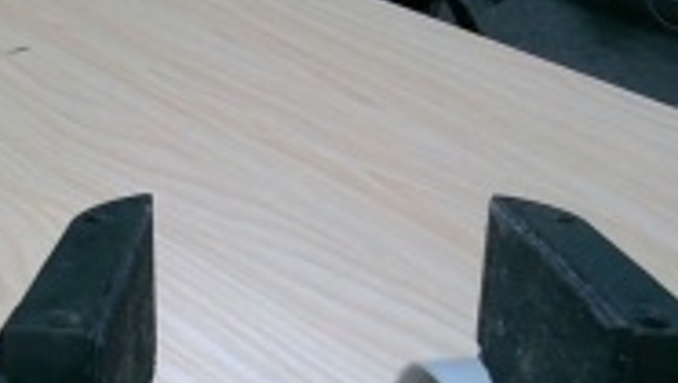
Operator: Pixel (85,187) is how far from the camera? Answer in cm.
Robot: 43.4 centimetres
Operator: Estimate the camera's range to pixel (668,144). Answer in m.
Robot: 0.483 metres
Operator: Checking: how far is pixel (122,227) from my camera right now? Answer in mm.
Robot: 90 millimetres
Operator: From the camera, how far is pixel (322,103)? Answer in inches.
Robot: 19.8 inches
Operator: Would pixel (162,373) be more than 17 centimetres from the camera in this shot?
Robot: yes
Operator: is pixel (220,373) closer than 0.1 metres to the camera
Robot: no
